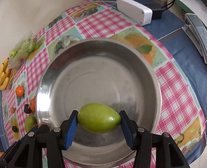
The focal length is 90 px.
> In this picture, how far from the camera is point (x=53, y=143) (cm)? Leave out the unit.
5.2
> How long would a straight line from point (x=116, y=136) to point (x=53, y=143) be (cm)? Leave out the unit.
10.9
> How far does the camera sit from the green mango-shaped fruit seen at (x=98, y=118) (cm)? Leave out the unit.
9.3
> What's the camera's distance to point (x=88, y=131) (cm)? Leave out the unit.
14.6
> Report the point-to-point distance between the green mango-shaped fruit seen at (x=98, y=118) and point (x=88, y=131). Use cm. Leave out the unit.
7.5
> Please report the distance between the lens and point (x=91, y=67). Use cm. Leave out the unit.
17.8
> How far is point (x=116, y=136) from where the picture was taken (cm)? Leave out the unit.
13.3
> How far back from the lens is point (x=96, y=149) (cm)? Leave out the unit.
13.1
